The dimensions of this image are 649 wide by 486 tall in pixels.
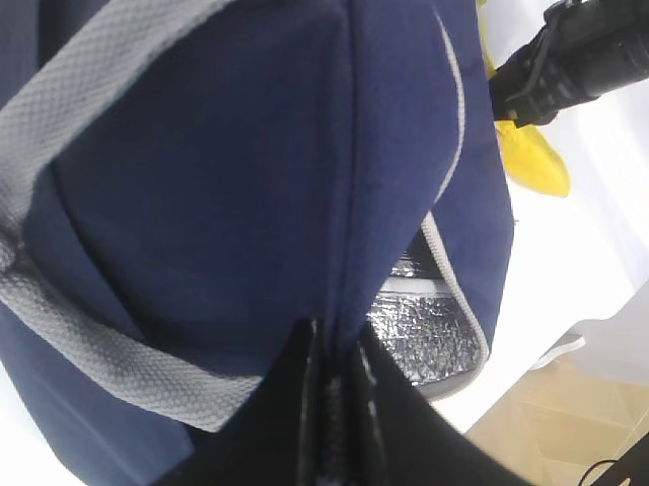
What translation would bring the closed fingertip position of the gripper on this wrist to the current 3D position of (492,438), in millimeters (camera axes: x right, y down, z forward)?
(461, 553, 1274)

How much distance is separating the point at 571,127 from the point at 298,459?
1.747ft

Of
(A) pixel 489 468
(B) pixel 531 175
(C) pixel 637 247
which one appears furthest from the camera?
(C) pixel 637 247

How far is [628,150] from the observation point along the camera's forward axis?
559 mm

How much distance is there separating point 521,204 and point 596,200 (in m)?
0.12

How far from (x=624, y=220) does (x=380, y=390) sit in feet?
1.81

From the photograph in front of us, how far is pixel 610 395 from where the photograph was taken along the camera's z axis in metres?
1.65

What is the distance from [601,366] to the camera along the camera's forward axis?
142.2 centimetres

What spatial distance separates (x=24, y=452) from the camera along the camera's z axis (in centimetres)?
26.0

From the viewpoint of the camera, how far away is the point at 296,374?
9.0 centimetres

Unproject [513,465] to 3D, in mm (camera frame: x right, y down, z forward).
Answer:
(533, 674, 1422)

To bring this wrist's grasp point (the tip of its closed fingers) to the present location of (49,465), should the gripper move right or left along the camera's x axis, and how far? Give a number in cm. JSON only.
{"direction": "left", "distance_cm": 14.8}

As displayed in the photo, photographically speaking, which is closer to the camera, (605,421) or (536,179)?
(536,179)

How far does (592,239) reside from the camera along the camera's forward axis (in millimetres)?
510

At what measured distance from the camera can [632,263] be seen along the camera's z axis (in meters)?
0.54

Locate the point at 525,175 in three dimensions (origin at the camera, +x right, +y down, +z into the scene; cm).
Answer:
(16.5, -4.2, 41.2)

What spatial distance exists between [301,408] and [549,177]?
0.39 metres

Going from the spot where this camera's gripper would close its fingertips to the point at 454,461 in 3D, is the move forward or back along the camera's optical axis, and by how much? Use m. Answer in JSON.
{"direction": "back", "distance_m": 0.055}

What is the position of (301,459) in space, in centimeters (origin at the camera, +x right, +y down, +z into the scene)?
(-0.3, 3.1, 6.6)

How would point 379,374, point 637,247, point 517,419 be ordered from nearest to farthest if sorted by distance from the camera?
point 379,374
point 637,247
point 517,419

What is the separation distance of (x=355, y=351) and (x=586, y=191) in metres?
0.49

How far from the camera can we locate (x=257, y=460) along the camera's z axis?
65 millimetres

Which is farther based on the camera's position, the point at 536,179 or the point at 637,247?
the point at 637,247

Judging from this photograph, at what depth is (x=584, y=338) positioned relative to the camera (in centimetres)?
134.1

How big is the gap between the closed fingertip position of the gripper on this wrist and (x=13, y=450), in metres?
0.23

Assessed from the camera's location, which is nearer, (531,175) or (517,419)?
(531,175)

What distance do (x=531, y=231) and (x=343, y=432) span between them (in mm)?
422
